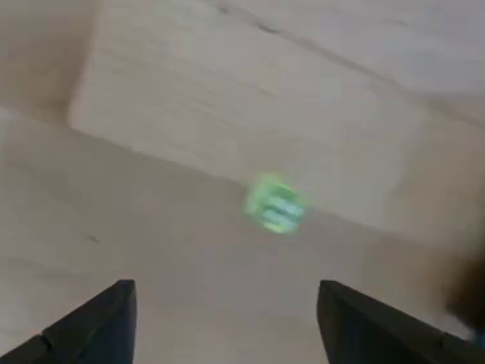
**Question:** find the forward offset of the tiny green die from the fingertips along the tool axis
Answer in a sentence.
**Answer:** That'd be 4.7 centimeters.

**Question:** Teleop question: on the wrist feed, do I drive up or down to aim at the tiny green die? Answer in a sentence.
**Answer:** The answer is up.

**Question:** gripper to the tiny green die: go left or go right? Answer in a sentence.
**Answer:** For the tiny green die, it's right.

